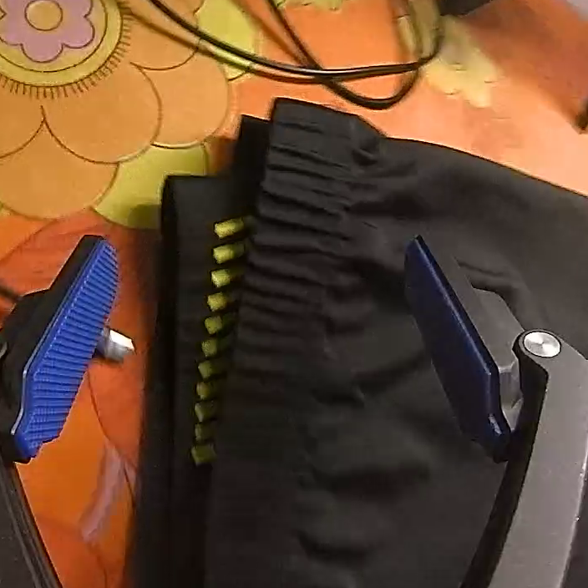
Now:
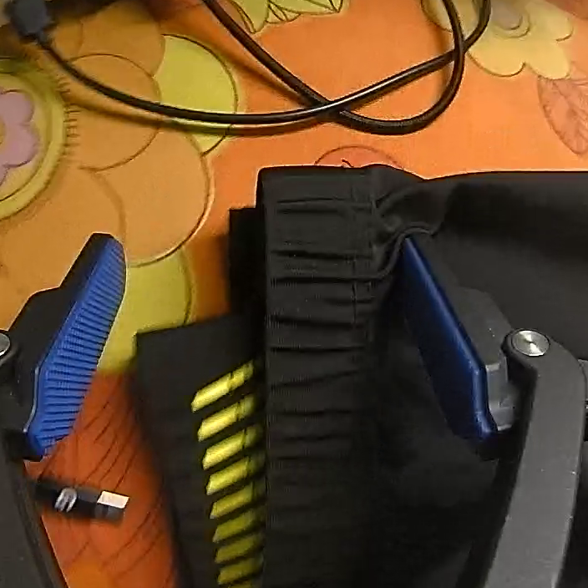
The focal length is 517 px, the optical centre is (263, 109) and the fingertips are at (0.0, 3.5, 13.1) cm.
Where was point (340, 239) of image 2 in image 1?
[326, 151]
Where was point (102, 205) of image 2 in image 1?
[144, 96]
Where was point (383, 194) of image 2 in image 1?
[359, 133]
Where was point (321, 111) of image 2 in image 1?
[319, 73]
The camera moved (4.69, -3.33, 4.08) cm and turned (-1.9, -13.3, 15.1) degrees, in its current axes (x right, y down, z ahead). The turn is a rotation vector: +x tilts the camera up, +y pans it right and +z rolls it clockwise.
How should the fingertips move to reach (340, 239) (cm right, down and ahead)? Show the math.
Same point in image 1: (326, 151)
Lens distortion: small
Without the rotation = (326, 151) rotated by (1.9, 13.3, -15.1) degrees = (459, 101)
Parallax in y = 101 - 239 = -138 px
Pixels from centre = 101 - 109 = -8 px
Depth = (focal length · move down - pixels from centre · move ahead) / parallax = (517 · (-3.33) - (-8) · 4.08) / (-138) = (-1721.61 - (-32.64)) / (-138) = -1688.97 / (-138) = 12.2 cm
Right of the camera ≈ 1.9 cm
Down from the camera ≈ 3.2 cm
Offset = (right, down, depth) - fingertips = (1.9, 3.2, 12.2) - (0.0, 3.5, 13.1) = (1.9, -0.3, -0.9) cm
Between the fingers? yes
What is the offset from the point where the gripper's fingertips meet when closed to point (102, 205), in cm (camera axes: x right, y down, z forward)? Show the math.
Same point in image 1: (144, 96)
Lens distortion: small
Without the rotation = (144, 96) rotated by (1.9, 13.3, -15.1) degrees = (263, 95)
Parallax in x = 263 - 102 = 161 px
Pixels from centre = 263 - 263 = 0 px
Depth = (focal length · move right - pixels from centre · move ahead) / parallax = (517 · 4.69 - 0 · 4.08) / 161 = (2424.73 - 0) / 161 = 2424.73 / 161 = 15.1 cm
Right of the camera ≈ -4.9 cm
Down from the camera ≈ 2.9 cm
Offset = (right, down, depth) - fingertips = (-4.9, 2.9, 15.1) - (0.0, 3.5, 13.1) = (-4.9, -0.6, 2.0) cm
Between the fingers? no
